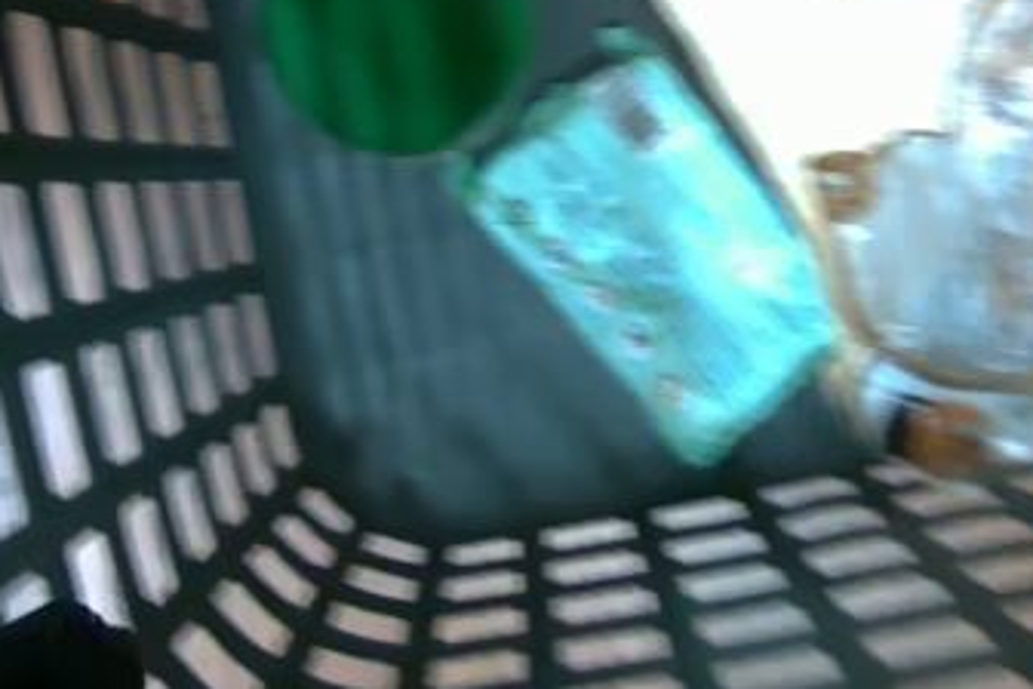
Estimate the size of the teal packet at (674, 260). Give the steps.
Actual span ≈ 12.4 cm
Endpoints: (539, 102), (789, 394)
Span in the image = √((789 − 539)² + (394 − 102)²) = 384 px
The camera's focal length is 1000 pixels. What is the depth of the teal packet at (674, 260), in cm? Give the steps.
Depth = focal length × actual span / span in the image = 1000 × 12.4 / 384 = 32.3 cm
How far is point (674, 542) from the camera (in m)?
0.303
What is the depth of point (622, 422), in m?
0.340
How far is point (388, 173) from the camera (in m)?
0.326
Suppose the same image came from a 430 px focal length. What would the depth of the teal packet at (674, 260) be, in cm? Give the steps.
Depth = focal length × actual span / span in the image = 430 × 12.4 / 384 = 13.9 cm
